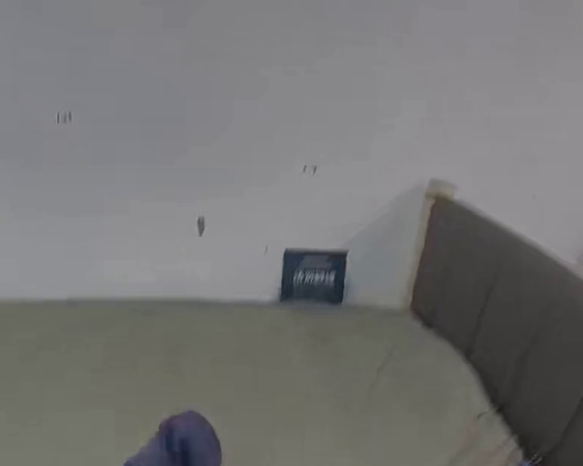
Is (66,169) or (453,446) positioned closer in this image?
(453,446)

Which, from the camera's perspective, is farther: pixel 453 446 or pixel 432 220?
pixel 432 220

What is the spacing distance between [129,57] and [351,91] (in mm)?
533

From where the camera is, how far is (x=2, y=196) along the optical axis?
0.92 metres

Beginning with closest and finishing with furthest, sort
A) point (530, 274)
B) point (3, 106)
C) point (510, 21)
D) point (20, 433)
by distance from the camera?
point (20, 433) < point (530, 274) < point (3, 106) < point (510, 21)

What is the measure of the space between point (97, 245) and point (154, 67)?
0.47 meters

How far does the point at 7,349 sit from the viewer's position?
722mm

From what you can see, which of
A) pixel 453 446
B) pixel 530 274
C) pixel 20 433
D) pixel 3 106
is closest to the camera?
pixel 20 433

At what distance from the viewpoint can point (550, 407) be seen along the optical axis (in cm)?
56.7

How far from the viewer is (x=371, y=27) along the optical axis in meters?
1.00

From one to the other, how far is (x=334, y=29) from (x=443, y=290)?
0.66 m

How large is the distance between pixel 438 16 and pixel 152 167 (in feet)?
2.77

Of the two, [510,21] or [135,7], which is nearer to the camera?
[135,7]

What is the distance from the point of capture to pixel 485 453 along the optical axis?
0.58 m

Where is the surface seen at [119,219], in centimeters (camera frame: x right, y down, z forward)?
(-42.8, -4.2, 100.8)

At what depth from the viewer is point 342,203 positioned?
111.7 cm

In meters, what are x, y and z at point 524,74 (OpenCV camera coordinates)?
(0.700, -0.480, 1.110)

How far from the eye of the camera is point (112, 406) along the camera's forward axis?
0.62m

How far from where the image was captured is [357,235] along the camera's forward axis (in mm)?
1151

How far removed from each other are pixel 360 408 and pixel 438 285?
42.5 cm

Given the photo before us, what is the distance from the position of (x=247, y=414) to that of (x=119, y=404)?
0.720 ft

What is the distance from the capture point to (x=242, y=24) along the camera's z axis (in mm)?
938

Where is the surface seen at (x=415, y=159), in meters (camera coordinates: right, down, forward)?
(0.334, -0.200, 1.120)
